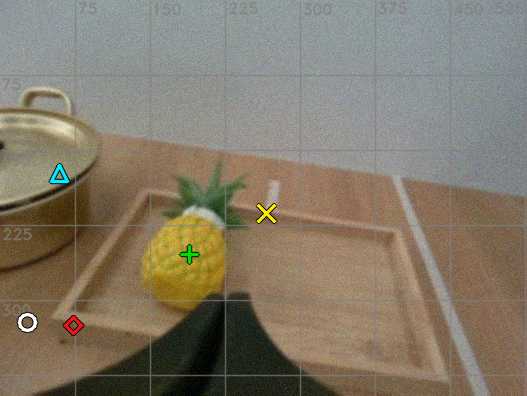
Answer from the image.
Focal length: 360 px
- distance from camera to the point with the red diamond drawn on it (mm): 233
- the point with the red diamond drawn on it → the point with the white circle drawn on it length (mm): 47
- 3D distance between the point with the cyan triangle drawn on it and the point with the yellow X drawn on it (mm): 183
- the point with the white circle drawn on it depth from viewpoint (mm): 252
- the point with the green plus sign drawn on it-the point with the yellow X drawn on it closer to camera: point with the green plus sign drawn on it
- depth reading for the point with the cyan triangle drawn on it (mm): 284
